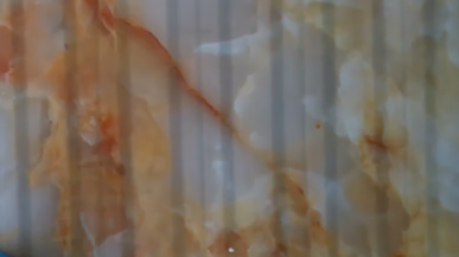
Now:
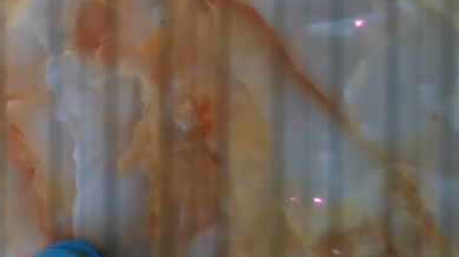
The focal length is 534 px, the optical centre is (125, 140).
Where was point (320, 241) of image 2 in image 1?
[217, 241]
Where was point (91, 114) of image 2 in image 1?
[3, 132]
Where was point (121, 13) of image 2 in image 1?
[27, 39]
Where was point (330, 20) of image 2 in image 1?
[219, 40]
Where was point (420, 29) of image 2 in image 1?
[301, 45]
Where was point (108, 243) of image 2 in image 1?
[23, 252]
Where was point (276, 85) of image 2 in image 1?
[173, 101]
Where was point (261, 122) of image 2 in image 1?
[160, 135]
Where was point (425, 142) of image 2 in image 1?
[309, 148]
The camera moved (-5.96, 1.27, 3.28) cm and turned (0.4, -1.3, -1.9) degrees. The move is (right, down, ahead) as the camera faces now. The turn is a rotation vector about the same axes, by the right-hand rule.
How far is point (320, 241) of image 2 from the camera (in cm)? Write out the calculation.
In image 1: (217, 241)
Lens distortion: small
With the camera's turn undone = (217, 241) rotated by (-0.4, 1.3, 1.9) degrees = (226, 249)
Disparity in x = 226 - 320 = -94 px
Pixels from centre = 226 - 125 = 101 px
Depth = (focal length * move right - pixels from centre * move ahead) / disparity = (534 * (-5.96) - 101 * 3.28) / (-94) = (-3182.64 - 331.28) / (-94) = -3513.92 / (-94) = 37.4 cm
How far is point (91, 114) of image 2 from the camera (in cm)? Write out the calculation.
In image 1: (3, 132)
Lens distortion: small
With the camera's turn undone = (3, 132) rotated by (-0.4, 1.3, 1.9) degrees = (16, 132)
Disparity in x = 16 - 91 = -75 px
Pixels from centre = 16 - 125 = -109 px
Depth = (focal length * move right - pixels from centre * move ahead) / disparity = (534 * (-5.96) - (-109) * 3.28) / (-75) = (-3182.64 - (-357.52)) / (-75) = -2825.12 / (-75) = 37.7 cm
